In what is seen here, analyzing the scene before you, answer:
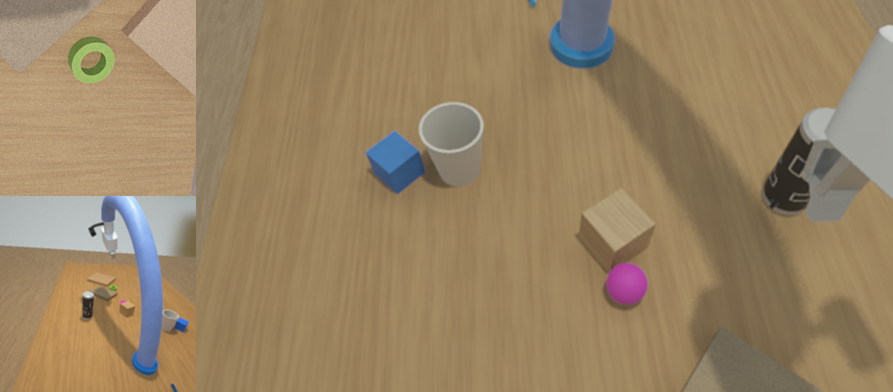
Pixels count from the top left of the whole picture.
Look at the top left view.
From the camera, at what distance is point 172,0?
0.410 meters

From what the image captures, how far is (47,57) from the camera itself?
0.418 m

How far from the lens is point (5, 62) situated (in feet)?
1.323

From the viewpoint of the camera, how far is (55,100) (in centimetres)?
45.3

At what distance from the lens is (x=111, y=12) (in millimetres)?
416

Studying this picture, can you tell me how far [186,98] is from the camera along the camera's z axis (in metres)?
0.529

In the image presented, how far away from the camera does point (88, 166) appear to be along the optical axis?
0.537 meters

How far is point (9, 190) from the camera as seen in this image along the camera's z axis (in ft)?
1.669

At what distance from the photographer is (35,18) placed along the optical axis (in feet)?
1.193
